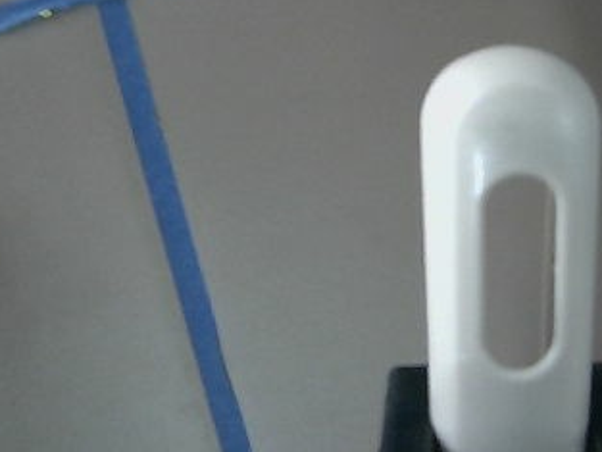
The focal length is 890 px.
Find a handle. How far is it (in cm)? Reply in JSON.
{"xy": [510, 112], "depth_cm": 12.5}
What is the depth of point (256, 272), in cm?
30.2
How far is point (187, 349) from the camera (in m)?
0.30
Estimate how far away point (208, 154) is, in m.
0.30
